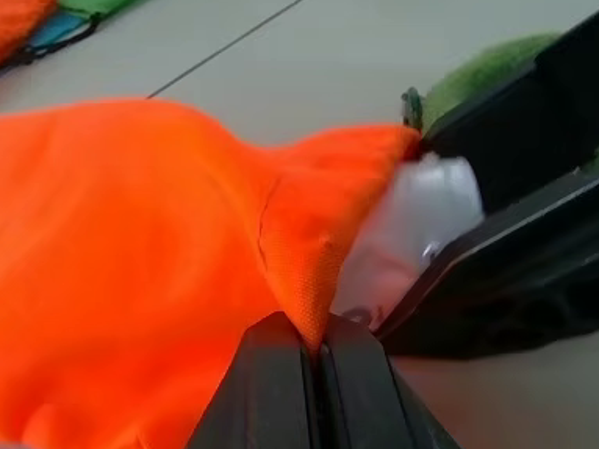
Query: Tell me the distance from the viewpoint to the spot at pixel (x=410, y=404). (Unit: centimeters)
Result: around 6.9 centimeters
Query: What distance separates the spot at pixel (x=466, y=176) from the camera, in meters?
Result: around 0.140 meters
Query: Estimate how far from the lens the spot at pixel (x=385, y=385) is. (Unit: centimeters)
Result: around 7.0 centimeters
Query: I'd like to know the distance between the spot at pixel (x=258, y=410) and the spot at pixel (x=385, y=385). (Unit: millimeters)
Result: around 15 millimeters
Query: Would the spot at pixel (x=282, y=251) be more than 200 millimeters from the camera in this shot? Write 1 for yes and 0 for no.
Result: 0
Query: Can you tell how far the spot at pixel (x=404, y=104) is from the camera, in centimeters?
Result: around 21.4 centimeters
